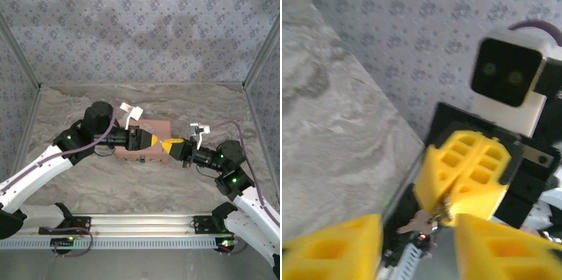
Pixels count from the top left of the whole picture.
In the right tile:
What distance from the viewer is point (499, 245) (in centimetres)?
7.1

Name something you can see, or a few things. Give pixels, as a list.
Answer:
- key [423, 223]

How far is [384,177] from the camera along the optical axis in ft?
1.800

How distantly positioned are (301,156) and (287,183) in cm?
5.8

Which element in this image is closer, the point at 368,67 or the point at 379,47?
the point at 379,47

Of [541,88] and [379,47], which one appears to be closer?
[541,88]

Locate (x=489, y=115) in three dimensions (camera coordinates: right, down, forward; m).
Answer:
(0.054, -0.020, 0.187)

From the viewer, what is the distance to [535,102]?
16.3 centimetres

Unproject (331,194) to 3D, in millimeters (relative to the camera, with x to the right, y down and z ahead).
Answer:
(-173, 104, 430)

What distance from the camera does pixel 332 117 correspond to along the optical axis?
0.506 m

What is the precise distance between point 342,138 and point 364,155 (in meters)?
0.064

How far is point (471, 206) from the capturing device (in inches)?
4.79

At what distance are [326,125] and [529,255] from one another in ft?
1.594

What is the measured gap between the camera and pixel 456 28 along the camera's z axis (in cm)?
59.0

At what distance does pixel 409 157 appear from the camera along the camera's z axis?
25.58 inches

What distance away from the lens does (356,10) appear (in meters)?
0.646

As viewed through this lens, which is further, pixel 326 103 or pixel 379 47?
pixel 379 47

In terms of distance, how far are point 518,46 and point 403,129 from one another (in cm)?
55.4
